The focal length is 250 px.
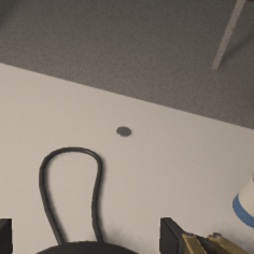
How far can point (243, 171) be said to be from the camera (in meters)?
0.322

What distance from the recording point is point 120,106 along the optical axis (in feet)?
1.299

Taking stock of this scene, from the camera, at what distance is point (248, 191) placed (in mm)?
255

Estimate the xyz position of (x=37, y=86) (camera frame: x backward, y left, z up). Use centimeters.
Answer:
(-41.1, 14.9, 6.6)

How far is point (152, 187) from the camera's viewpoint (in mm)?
284

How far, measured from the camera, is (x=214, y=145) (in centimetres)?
35.2

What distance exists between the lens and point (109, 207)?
0.257 metres

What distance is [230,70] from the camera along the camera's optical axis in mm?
2313

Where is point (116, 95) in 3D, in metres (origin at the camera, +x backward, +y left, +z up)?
(-0.418, 0.018, 0.050)

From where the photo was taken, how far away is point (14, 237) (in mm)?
217

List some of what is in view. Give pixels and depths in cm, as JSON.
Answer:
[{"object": "coin", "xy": [123, 131], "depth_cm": 34.7}]
